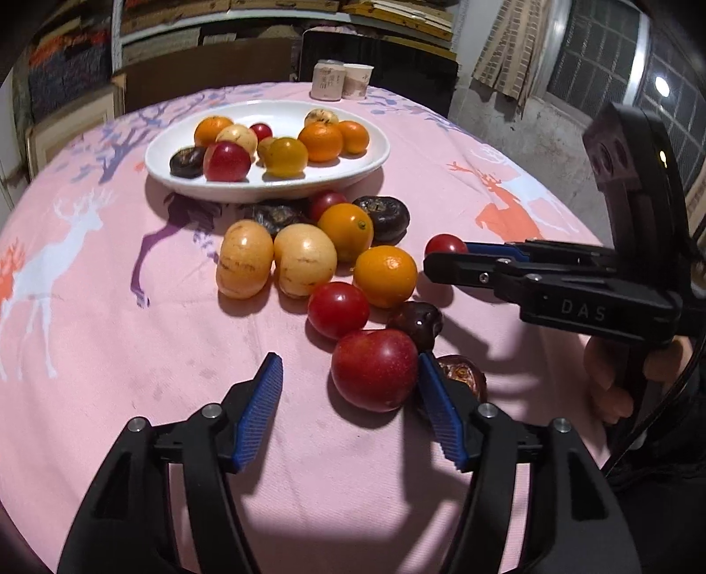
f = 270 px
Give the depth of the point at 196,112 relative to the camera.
~36.0 centimetres.
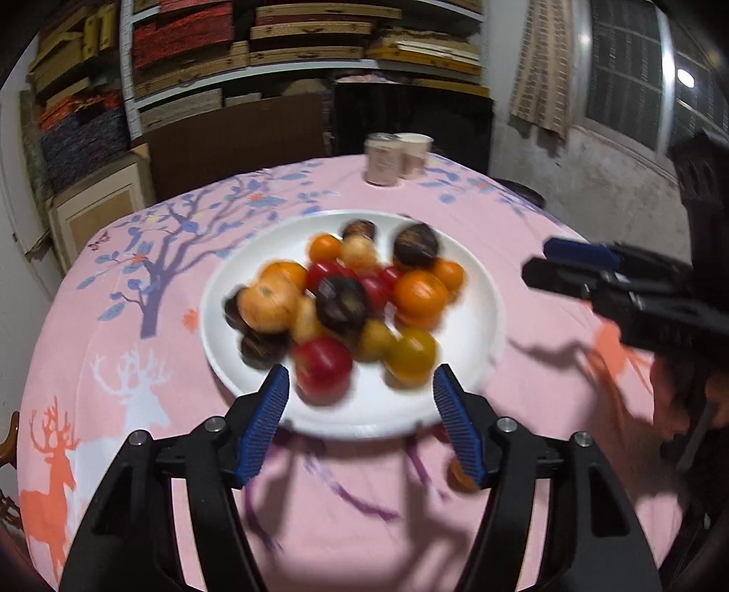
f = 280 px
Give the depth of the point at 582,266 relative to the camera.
~10.8 centimetres.
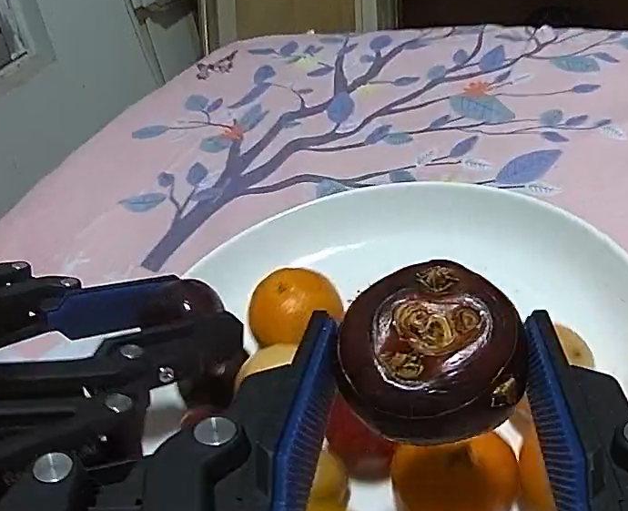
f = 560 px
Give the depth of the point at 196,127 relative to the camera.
~54.5 centimetres.
